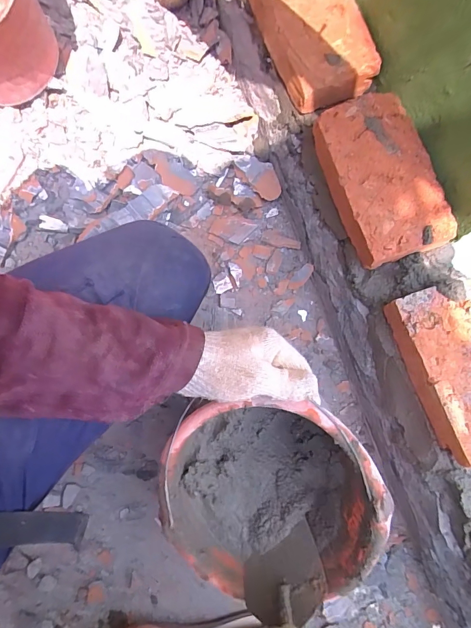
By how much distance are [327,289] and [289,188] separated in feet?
0.540

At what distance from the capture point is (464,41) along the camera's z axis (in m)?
0.358

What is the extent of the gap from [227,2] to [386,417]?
2.165ft

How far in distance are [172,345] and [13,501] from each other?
0.560 ft

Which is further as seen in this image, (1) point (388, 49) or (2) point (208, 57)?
(2) point (208, 57)

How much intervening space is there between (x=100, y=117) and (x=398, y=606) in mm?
859

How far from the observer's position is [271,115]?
570 mm

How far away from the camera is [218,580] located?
0.425 metres

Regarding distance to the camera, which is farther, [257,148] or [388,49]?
[257,148]

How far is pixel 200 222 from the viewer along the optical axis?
24.09 inches

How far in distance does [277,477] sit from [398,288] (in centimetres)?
27.6

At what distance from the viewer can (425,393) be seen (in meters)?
0.420

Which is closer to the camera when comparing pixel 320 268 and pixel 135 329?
pixel 135 329

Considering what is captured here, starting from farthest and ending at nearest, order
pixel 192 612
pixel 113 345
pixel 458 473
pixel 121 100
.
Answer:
pixel 121 100 > pixel 192 612 > pixel 458 473 > pixel 113 345

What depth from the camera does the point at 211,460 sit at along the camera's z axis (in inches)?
17.12

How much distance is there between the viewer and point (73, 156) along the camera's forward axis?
0.617m

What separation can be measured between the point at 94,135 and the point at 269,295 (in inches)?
15.45

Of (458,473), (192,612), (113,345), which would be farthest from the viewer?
(192,612)

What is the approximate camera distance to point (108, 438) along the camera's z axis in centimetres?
55.9

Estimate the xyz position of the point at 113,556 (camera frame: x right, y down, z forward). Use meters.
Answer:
(-0.172, 0.342, 0.535)

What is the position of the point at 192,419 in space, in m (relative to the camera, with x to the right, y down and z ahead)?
(-0.042, 0.102, 0.370)

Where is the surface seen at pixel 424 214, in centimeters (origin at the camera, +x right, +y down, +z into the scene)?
(21.4, -11.3, 43.0)

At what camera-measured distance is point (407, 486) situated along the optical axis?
0.494 m
